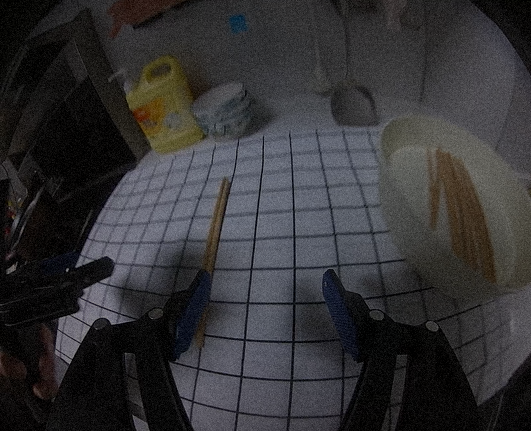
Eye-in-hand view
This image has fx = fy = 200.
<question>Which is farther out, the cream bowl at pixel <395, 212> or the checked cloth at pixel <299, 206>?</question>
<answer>The checked cloth is deeper.</answer>
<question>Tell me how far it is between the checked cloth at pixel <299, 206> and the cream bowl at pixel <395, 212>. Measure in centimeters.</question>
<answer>They're about 12.2 centimeters apart.</answer>
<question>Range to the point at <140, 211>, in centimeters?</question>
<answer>Estimated at 31.9 centimeters.</answer>
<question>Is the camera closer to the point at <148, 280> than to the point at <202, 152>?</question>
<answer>Yes.</answer>
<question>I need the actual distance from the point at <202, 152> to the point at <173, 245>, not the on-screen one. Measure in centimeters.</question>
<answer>Roughly 19.6 centimeters.</answer>
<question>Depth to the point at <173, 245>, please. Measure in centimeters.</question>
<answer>Somewhere near 26.0 centimeters.</answer>
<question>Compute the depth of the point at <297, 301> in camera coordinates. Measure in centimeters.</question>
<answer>Depth: 19.1 centimeters.</answer>
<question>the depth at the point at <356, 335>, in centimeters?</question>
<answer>6.5 centimeters, roughly.</answer>
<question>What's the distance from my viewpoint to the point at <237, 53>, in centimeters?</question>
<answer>It's about 30.9 centimeters away.</answer>
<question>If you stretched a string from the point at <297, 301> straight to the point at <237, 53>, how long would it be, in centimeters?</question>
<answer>I get 45.7 centimeters.</answer>
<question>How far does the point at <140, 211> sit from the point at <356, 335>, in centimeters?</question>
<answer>I get 37.2 centimeters.</answer>
